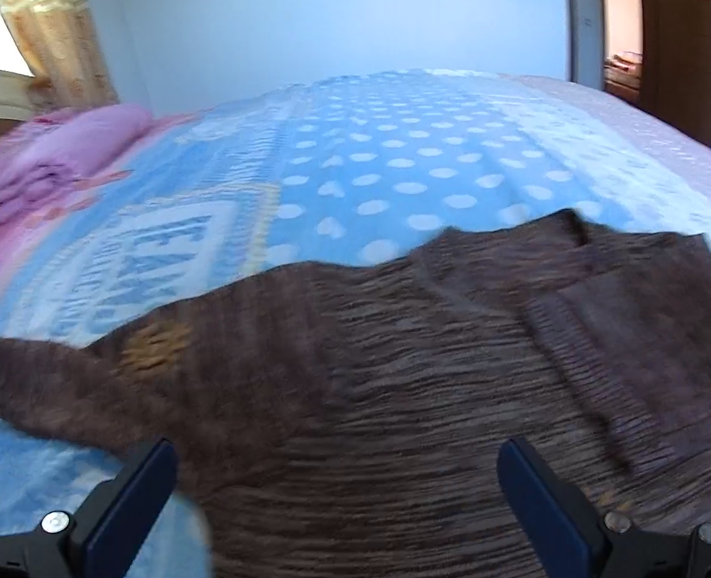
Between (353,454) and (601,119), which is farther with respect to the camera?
(601,119)

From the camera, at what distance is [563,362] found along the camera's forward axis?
0.195 metres

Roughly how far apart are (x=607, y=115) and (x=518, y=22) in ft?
5.023

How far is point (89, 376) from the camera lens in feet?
0.644

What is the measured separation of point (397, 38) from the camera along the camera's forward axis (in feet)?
5.714

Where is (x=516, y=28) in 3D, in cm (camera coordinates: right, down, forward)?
(91.9, -148.7, 166.8)

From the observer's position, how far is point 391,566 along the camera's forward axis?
4.94 inches

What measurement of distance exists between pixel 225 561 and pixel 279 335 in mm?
135

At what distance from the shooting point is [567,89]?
881 mm

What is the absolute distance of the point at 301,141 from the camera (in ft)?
1.827

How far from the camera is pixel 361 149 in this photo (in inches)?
19.78

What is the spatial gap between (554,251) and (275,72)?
201.8 centimetres

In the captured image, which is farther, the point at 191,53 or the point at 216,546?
the point at 191,53

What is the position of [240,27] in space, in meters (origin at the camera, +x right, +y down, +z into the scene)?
(-0.582, -1.422, 1.651)

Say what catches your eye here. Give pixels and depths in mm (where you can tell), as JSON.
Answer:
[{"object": "brown door", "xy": [691, 20]}, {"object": "folded pink blanket", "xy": [37, 165], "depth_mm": 604}, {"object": "small brown striped knit sweater", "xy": [408, 404], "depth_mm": 189}, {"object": "blue bedspread", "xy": [377, 165], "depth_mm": 453}]

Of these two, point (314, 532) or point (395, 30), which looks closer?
point (314, 532)

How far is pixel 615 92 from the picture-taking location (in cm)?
333.3

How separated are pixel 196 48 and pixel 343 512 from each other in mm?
2280
